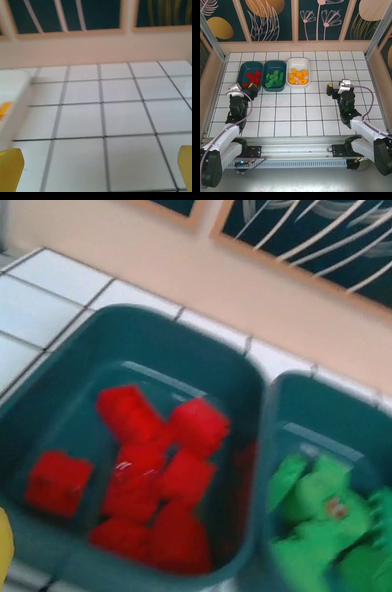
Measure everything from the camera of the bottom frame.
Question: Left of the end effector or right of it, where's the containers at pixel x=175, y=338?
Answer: left

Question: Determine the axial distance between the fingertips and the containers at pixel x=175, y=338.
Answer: Looks like 11.8 inches.

